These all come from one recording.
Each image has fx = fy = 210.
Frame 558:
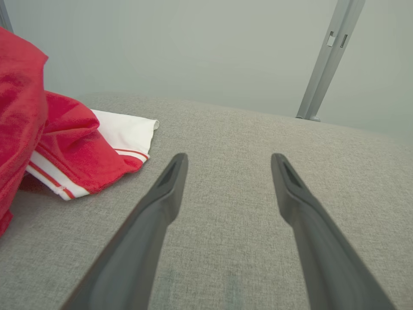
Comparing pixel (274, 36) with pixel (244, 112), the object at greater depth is pixel (274, 36).
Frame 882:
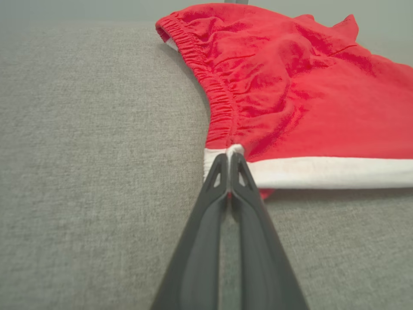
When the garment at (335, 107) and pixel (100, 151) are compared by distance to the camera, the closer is pixel (100, 151).
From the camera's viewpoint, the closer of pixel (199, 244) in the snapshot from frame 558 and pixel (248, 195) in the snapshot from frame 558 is pixel (199, 244) in the snapshot from frame 558.
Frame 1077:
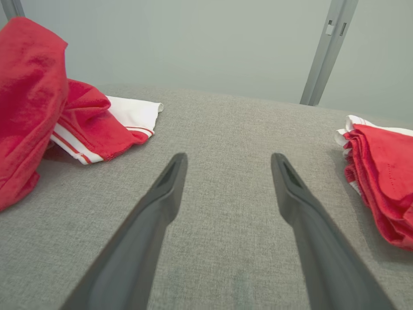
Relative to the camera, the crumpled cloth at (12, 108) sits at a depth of 20.2cm.
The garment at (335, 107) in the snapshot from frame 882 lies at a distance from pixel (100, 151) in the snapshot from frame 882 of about 17.4cm.
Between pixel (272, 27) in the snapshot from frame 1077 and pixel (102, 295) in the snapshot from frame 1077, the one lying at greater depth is pixel (272, 27) in the snapshot from frame 1077.
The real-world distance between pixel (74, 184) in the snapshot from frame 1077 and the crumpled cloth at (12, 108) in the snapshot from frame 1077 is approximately 9.1cm.
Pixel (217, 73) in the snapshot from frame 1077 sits 69.8cm from the camera.
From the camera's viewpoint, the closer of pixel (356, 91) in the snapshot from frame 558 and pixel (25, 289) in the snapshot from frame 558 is pixel (25, 289) in the snapshot from frame 558.
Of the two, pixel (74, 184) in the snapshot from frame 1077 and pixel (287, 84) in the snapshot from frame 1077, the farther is pixel (287, 84) in the snapshot from frame 1077.
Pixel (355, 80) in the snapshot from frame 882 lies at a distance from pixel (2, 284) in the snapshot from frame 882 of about 28.1cm.
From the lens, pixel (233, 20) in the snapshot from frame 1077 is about 59.1cm away.
